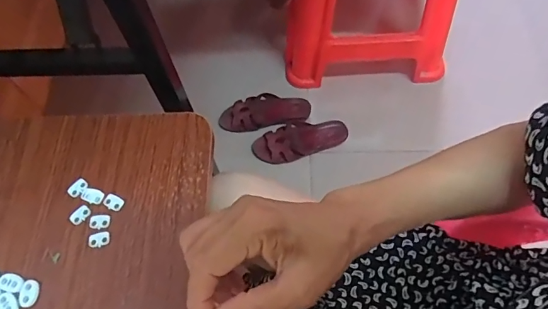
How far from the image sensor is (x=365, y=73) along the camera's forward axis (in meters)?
1.092

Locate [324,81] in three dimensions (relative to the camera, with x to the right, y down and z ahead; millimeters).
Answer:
(132, -191, 1100)

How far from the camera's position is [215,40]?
1443 mm

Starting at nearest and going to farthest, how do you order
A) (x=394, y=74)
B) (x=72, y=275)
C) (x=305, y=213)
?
(x=305, y=213)
(x=72, y=275)
(x=394, y=74)

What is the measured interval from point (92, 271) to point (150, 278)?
0.177ft

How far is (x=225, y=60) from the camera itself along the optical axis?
1.063 m

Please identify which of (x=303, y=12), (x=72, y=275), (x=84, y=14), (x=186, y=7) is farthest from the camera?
(x=186, y=7)

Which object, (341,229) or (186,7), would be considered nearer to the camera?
(341,229)

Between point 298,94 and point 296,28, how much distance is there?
0.536ft

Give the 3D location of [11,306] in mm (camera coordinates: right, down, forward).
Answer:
(-229, 133, 368)

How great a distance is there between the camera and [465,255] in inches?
18.28

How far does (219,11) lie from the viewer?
4.452 feet

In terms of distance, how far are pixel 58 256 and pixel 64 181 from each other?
0.075 m

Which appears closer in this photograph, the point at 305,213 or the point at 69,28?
the point at 305,213

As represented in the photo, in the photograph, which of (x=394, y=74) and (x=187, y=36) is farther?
(x=187, y=36)

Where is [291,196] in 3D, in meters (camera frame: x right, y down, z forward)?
(0.021, 0.052, 0.523)

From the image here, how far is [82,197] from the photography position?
41.0 cm

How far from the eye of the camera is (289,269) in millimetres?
262

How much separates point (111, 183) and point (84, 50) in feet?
0.621

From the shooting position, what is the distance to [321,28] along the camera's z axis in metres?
0.961

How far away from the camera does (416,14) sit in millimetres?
1358

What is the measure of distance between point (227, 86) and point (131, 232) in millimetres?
688

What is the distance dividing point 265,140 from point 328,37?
279mm
